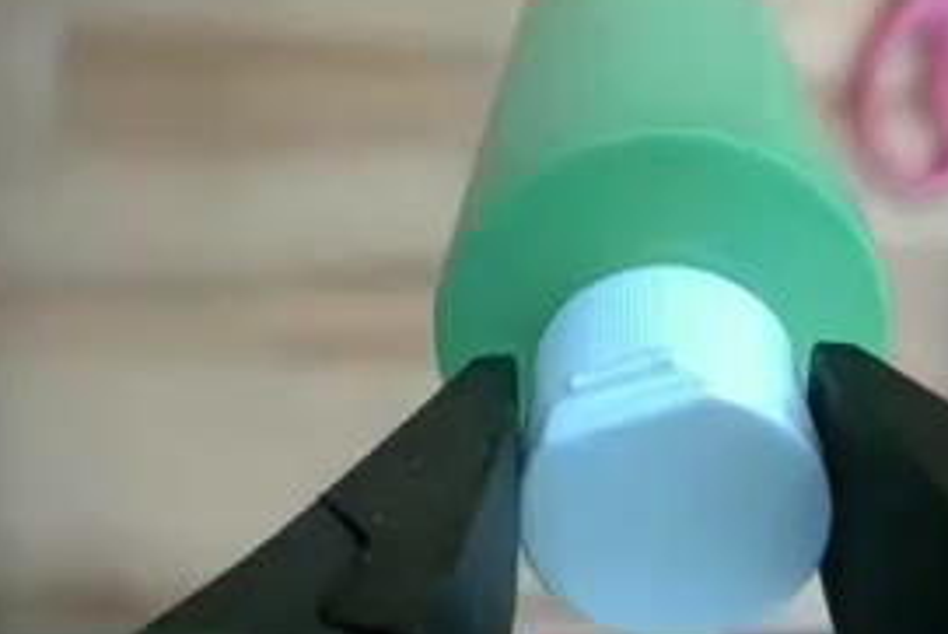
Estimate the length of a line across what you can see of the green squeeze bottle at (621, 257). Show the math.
Physical span ≈ 4.6 cm
Endpoints: (464, 207), (887, 342)
Span in pixels = √((887 - 464)² + (342 - 207)²) = 444 px
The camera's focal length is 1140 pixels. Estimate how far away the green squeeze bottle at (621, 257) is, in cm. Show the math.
Depth = focal length × physical span / span in pixels = 1140 × 4.6 / 444 = 11.8 cm
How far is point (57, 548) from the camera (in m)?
0.328
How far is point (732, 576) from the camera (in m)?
0.098
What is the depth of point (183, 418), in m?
0.320
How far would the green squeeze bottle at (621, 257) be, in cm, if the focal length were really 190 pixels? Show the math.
Depth = focal length × physical span / span in pixels = 190 × 4.6 / 444 = 2.0 cm
